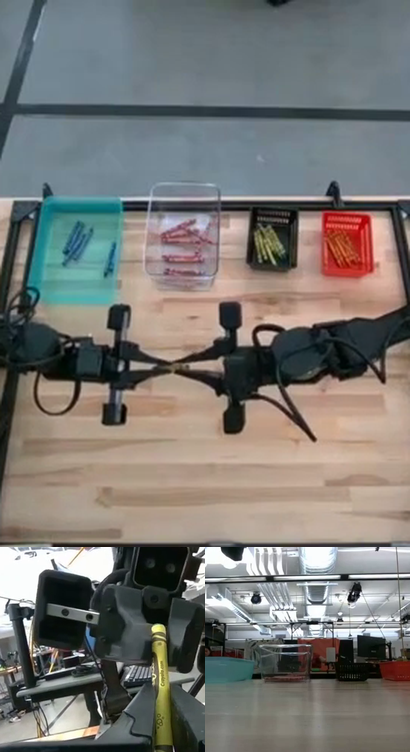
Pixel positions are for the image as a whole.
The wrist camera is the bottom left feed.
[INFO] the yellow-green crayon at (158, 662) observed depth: 0.102 m.
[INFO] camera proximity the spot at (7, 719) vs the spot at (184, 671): The spot at (184, 671).
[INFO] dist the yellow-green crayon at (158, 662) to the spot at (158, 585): 0.118 m.
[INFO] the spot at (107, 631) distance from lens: 0.171 m.
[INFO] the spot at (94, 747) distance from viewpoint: 0.035 m.
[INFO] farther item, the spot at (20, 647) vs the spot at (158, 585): The spot at (20, 647).
